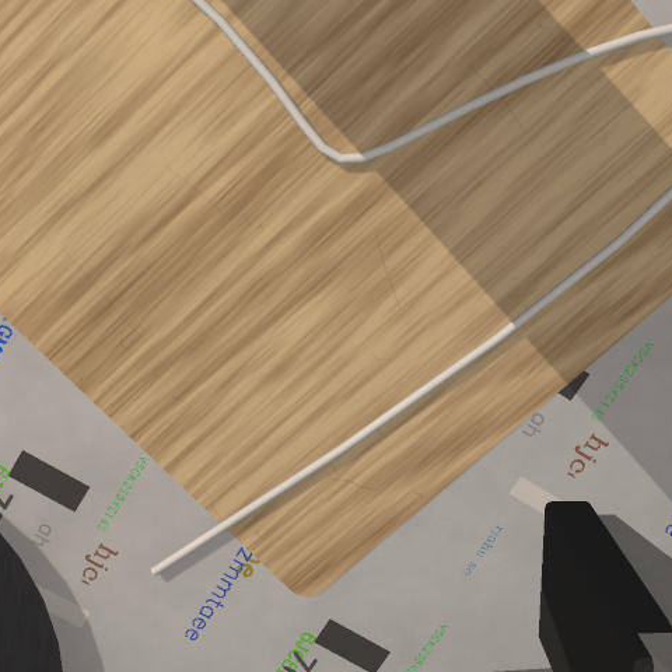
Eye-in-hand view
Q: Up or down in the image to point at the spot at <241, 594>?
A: Down.
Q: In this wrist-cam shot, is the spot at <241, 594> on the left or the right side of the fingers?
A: Left.
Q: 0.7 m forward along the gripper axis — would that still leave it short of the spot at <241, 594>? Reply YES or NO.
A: NO.
